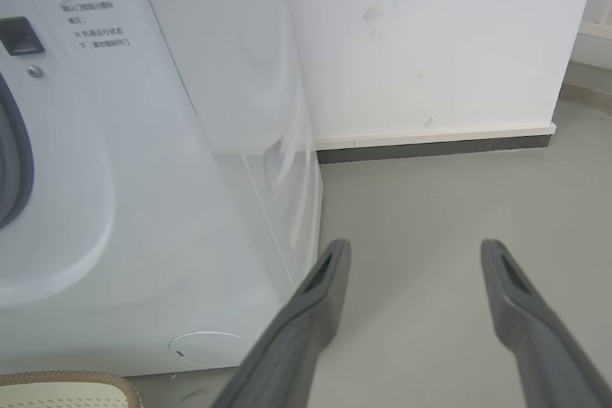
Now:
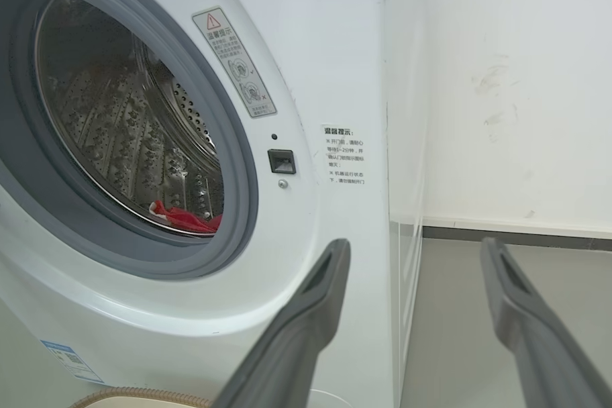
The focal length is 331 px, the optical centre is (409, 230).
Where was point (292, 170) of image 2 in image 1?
[39, 48]
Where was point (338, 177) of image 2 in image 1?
[90, 40]
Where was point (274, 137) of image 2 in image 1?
out of view
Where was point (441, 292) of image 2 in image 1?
[347, 215]
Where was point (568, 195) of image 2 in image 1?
[462, 95]
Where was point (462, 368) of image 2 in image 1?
[374, 284]
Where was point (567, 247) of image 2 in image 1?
[469, 152]
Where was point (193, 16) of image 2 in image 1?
out of view
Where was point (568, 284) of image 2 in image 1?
[472, 186]
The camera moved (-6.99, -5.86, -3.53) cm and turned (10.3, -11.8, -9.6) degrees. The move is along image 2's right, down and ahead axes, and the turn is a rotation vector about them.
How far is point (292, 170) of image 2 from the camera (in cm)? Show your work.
Match in image 1: (39, 48)
Lens distortion: too large to triangulate
Depth ≈ 30.0 cm
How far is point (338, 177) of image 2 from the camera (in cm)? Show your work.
Match in image 1: (90, 40)
Lens distortion: too large to triangulate
Depth ≈ 27.9 cm
